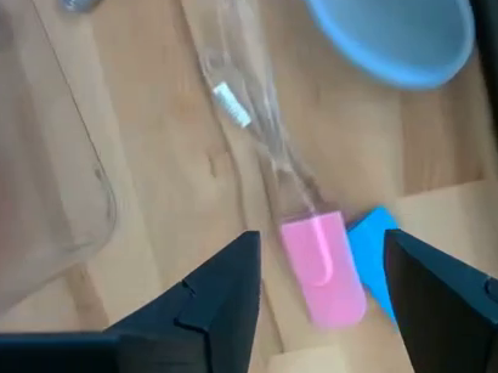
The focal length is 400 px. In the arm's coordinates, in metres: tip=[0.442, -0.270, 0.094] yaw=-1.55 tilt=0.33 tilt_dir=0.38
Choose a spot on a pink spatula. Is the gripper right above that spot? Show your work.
Pink spatula: at (321, 272)
Where the gripper would land: (335, 213)
Offset right in the image ≈ -0.007 m
Offset up in the image ≈ -0.030 m
Image right, in the arm's axes = (cos(yaw), sin(yaw)) = (cos(-1.55), sin(-1.55)) = (0.021, -1.000)
Image up, in the arm's axes = (-sin(yaw), cos(yaw)) = (1.000, 0.021)
Move = offset right × image right + offset up × image up = -0.007 × (0.021, -1.000) + (-0.030) × (1.000, 0.021) = (-0.030, 0.006) m
Goal = tip + move = (0.442, -0.270) + (-0.030, 0.006) = (0.412, -0.264) m
Length of the move = √((-0.030)² + 0.006²) = 0.031 m
Lined up (within 0.02 m)? 0.031 ≥ 0.02, so no
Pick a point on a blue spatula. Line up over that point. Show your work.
Blue spatula: at (373, 241)
Where the gripper would land: (335, 213)
Offset right in the image ≈ 0.019 m
Offset up in the image ≈ -0.013 m
Image right, in the arm's axes = (cos(yaw), sin(yaw)) = (cos(-1.55), sin(-1.55)) = (0.021, -1.000)
Image up, in the arm's axes = (-sin(yaw), cos(yaw)) = (1.000, 0.021)
Move = offset right × image right + offset up × image up = 0.019 × (0.021, -1.000) + (-0.013) × (1.000, 0.021) = (-0.013, -0.019) m
Goal = tip + move = (0.442, -0.270) + (-0.013, -0.019) = (0.429, -0.289) m
Length of the move = √((-0.013)² + (-0.019)²) = 0.023 m
Lined up to begin with (within 0.02 m)? 0.023 ≥ 0.02, so no
